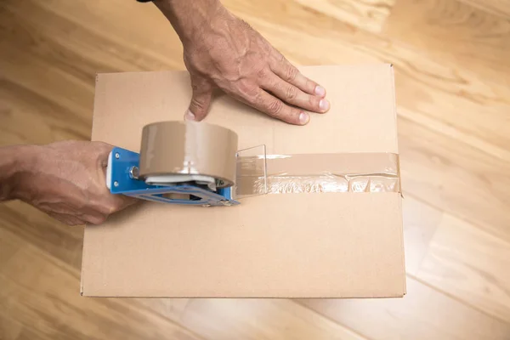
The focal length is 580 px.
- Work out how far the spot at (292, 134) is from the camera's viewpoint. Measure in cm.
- approximately 73.9 cm
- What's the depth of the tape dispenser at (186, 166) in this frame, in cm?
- approximately 59.0 cm
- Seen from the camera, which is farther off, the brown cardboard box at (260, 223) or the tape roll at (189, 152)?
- the brown cardboard box
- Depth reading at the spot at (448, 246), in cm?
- approximately 94.5 cm
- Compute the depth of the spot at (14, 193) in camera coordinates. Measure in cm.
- approximately 71.7 cm
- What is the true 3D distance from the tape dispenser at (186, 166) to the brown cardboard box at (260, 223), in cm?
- approximately 15.9 cm
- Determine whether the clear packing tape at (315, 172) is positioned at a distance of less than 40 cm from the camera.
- no
